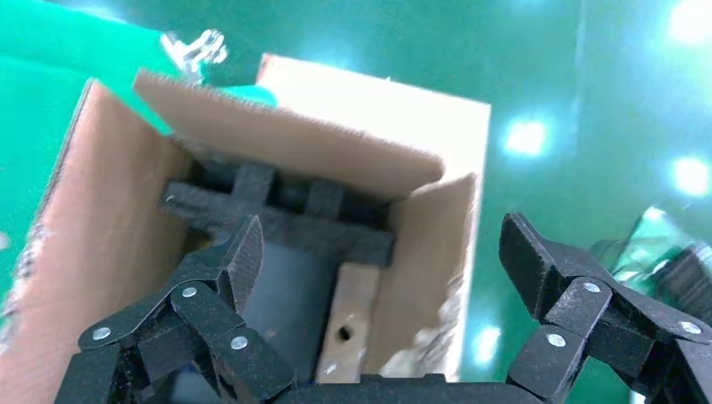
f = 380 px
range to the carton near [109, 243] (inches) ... 12.2
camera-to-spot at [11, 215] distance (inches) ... 16.0
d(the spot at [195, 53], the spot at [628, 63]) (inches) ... 23.8
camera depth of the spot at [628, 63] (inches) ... 21.8
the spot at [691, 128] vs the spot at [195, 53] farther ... spot at [691, 128]
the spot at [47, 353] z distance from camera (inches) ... 10.5
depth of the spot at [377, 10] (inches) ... 19.4
